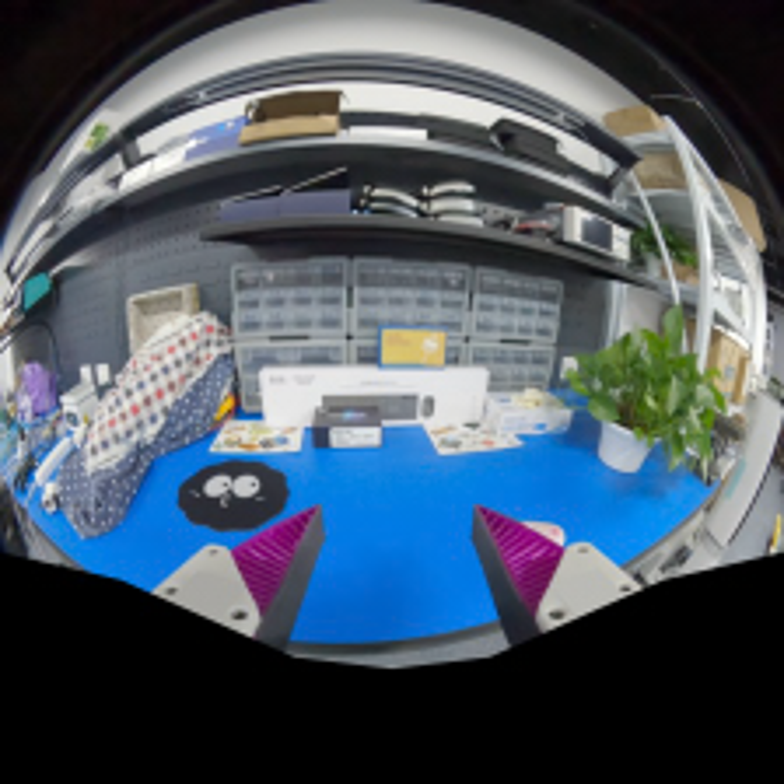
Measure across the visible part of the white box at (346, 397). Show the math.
True size: about 53.4 cm
Edges: (264, 397), (484, 397)
Apparent size = 484 - 264 = 220 px
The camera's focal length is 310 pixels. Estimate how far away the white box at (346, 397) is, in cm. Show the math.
Distance from the camera = focal length * true size / apparent size = 310 * 53.4 / 220 = 75.2 cm
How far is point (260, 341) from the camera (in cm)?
69.1
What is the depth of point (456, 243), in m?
0.741
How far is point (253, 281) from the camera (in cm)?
63.8
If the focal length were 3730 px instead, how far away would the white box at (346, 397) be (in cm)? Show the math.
Distance from the camera = focal length * true size / apparent size = 3730 * 53.4 / 220 = 905.4 cm
